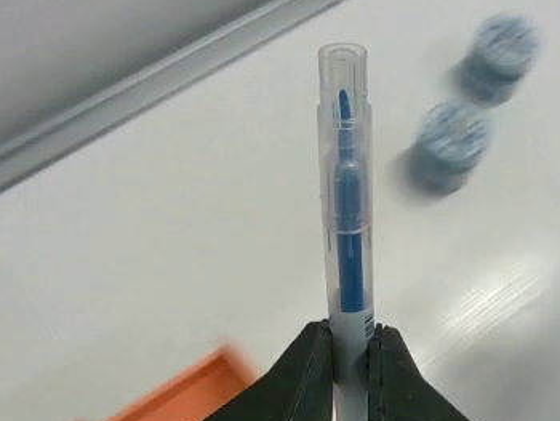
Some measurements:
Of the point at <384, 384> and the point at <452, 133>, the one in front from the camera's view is the point at <384, 384>.
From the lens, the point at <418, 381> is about 4.0 inches away.
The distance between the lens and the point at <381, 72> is 27.3 inches.
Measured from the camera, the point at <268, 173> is 25.3 inches away.
